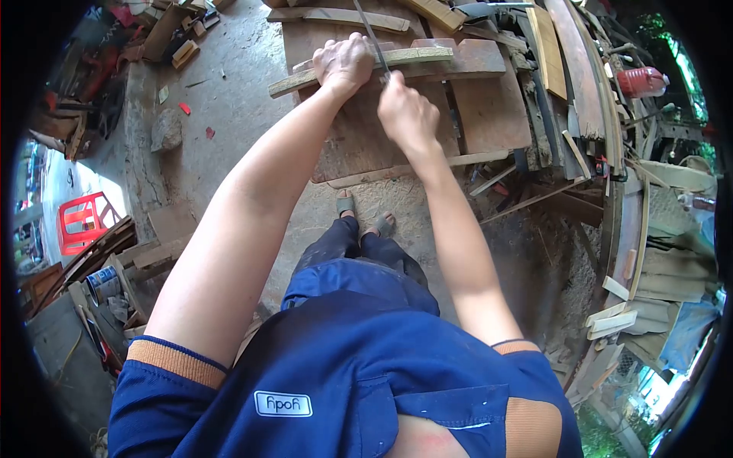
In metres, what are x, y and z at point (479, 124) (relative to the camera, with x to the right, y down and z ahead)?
(0.203, -0.206, 0.386)

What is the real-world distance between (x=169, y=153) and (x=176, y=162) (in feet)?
0.323

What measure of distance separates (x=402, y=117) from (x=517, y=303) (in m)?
1.716

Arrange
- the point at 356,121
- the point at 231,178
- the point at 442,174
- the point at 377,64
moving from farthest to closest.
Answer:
1. the point at 356,121
2. the point at 377,64
3. the point at 442,174
4. the point at 231,178

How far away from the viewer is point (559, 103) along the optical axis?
0.427 m

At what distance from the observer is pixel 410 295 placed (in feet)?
1.288

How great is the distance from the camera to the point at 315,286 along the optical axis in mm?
376

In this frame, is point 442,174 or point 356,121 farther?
point 356,121

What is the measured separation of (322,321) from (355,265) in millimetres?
206

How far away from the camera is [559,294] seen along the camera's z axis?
1.486 m

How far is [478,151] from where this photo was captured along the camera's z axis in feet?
1.319

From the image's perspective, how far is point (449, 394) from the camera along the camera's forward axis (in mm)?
126

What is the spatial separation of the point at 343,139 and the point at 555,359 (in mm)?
3070

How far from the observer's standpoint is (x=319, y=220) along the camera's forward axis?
1237 mm

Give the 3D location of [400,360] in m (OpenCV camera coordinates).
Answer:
(0.020, 0.097, 0.156)

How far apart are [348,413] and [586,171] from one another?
75.3 centimetres

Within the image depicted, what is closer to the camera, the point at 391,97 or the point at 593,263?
the point at 391,97

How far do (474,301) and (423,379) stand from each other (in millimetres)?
151

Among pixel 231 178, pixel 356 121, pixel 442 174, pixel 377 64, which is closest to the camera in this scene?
pixel 231 178

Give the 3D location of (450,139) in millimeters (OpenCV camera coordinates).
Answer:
(142, -169, 395)

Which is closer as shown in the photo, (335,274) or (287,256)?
(335,274)

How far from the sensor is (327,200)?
4.031 ft

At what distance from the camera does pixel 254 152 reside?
17.3 cm
